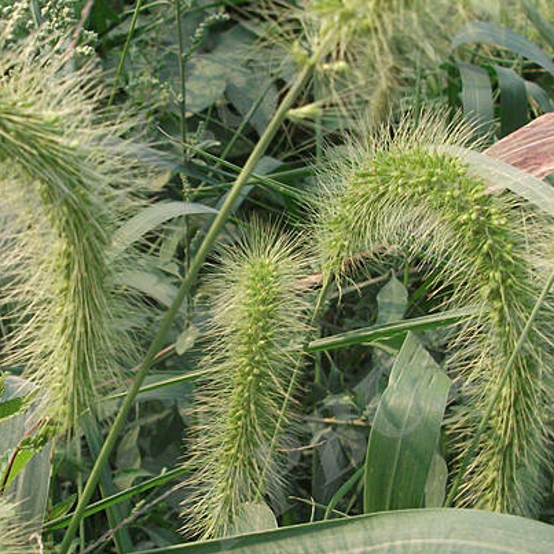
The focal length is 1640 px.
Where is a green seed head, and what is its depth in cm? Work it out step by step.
Position in the image: (248, 380)
Endpoints: (217, 536), (271, 237)
Size in pixels = √((271 - 217)² + (536 - 237)²) = 304 px
True size ≈ 7.8 cm
Depth = focal length × true size / size in pixels = 1640 × 7.8 / 304 = 42.1 cm
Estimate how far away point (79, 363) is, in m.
0.387
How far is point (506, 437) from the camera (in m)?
0.397
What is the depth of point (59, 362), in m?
0.389
